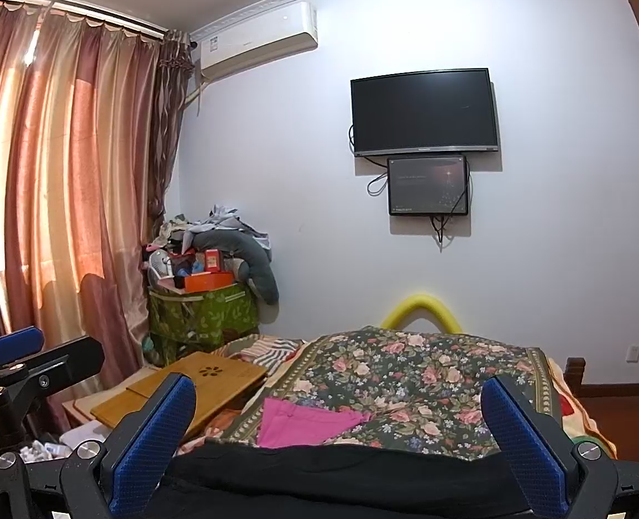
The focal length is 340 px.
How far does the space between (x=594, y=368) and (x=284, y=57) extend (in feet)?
8.406

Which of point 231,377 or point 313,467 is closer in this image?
point 313,467

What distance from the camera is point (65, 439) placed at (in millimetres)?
716

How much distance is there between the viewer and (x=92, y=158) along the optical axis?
159.1cm

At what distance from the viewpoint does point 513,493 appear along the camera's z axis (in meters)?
0.346

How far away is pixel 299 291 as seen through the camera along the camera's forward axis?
2015 mm

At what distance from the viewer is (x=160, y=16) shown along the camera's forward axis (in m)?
1.758

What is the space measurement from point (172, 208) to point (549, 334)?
2.509 metres

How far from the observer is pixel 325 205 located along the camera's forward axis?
6.162 ft

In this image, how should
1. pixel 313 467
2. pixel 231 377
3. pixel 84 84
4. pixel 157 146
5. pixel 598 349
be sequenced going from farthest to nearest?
pixel 157 146, pixel 84 84, pixel 598 349, pixel 231 377, pixel 313 467

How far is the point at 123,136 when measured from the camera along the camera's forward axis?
1809mm

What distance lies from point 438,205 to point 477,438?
3.880ft

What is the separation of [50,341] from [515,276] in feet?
7.700

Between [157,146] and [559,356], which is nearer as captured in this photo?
[559,356]

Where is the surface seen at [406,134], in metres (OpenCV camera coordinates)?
(0.417, -0.623, 1.569)

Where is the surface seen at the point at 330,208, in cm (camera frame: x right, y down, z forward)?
(6.1, -28.0, 187.1)

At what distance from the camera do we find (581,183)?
1.283 metres

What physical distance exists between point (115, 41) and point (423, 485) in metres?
2.650

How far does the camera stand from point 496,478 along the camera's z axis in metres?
0.379

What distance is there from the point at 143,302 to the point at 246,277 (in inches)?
27.29

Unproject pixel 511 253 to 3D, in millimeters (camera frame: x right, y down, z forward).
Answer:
(935, -40, 1488)

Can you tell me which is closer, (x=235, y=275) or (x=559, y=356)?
(x=559, y=356)

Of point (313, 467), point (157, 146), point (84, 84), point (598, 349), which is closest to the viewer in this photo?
point (313, 467)
